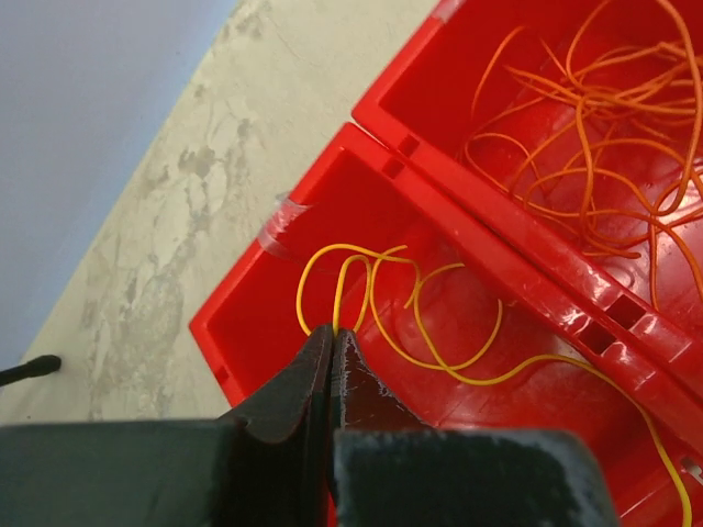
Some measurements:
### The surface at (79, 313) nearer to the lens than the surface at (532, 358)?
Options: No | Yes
No

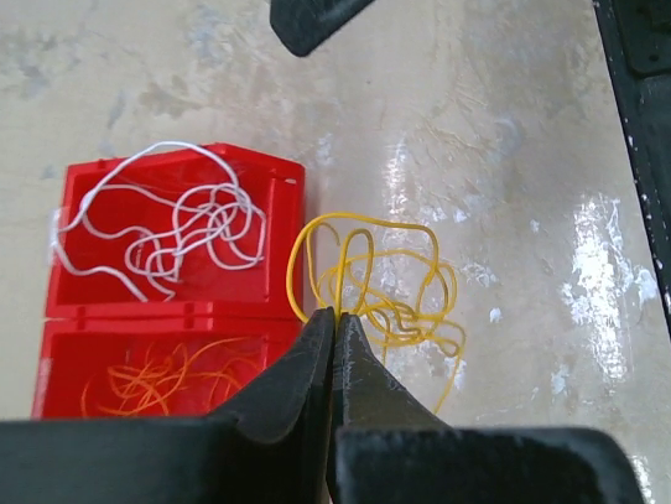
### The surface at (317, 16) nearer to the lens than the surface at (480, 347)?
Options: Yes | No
Yes

